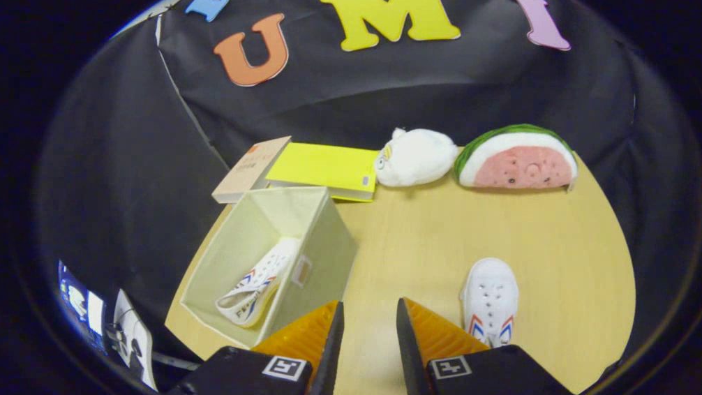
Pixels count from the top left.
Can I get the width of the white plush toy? 18.1 centimetres
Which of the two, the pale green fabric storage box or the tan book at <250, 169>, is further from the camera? The tan book
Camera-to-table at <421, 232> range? 44.0 centimetres
